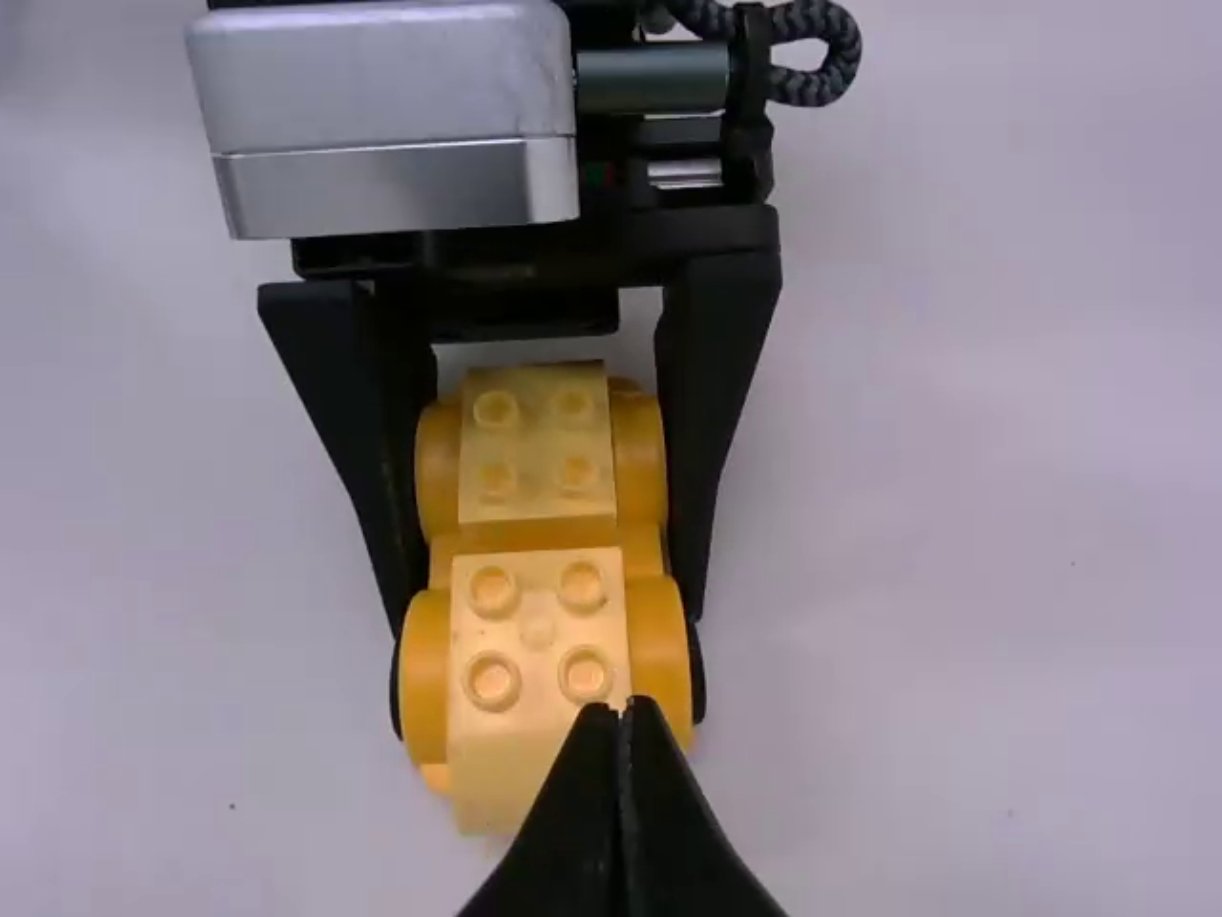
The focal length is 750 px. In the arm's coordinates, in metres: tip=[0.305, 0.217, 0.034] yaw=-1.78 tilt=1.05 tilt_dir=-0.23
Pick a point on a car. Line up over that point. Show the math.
Car: at (547, 553)
Where the gripper would land: (608, 830)
Offset right in the picture ~ -0.012 m
Offset up in the picture ~ 0.042 m
Picture right, in the arm's axes = (cos(yaw), sin(yaw)) = (cos(-1.78), sin(-1.78)) = (-0.208, -0.978)
Picture up, in the arm's axes = (-sin(yaw), cos(yaw)) = (0.978, -0.208)
Move = offset right * picture right + offset up * picture up = -0.012 * (-0.208, -0.978) + 0.042 * (0.978, -0.208) = (0.044, 0.003) m
Target = tip + move = (0.305, 0.217) + (0.044, 0.003) = (0.349, 0.220) m
Length of the move = sqrt(0.044**2 + 0.003**2) = 0.044 m
Lined up before the move (within 0.02 m)? 0.044 >= 0.02, so no
